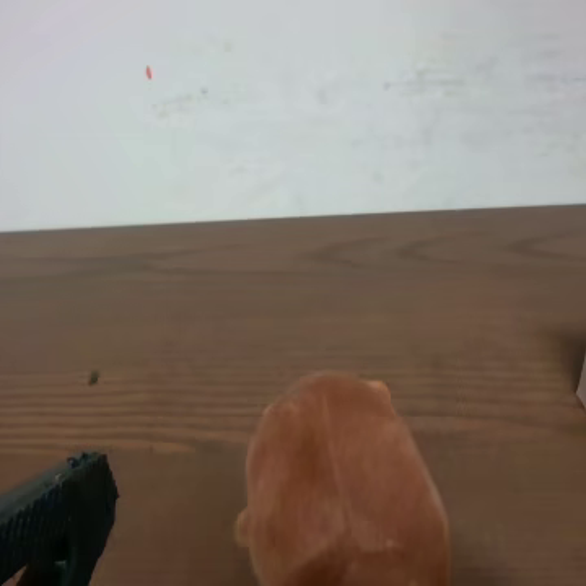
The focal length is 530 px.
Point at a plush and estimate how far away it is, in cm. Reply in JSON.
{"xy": [342, 523], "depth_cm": 20.2}
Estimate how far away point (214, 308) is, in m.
0.46
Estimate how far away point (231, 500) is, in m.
0.29
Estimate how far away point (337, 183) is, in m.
0.60
